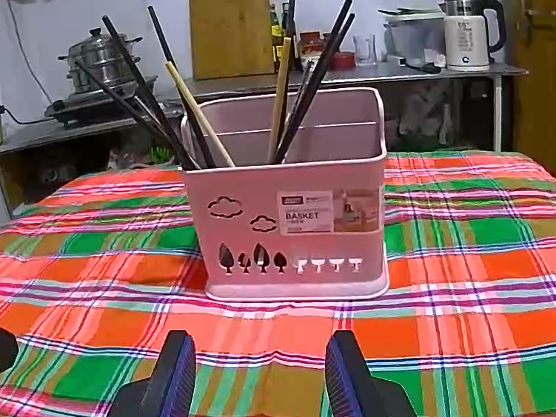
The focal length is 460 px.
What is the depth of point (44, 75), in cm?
176.5
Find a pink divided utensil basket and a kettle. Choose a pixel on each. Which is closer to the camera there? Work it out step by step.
Pink divided utensil basket: pixel (295, 229), depth ~ 32.7 cm
Kettle: pixel (467, 32), depth ~ 120.7 cm
Depths: 32.7 < 120.7
Closer: pink divided utensil basket
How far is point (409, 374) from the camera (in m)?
0.254
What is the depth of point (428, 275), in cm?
34.5
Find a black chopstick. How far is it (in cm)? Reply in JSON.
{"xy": [192, 122], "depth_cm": 34.7}
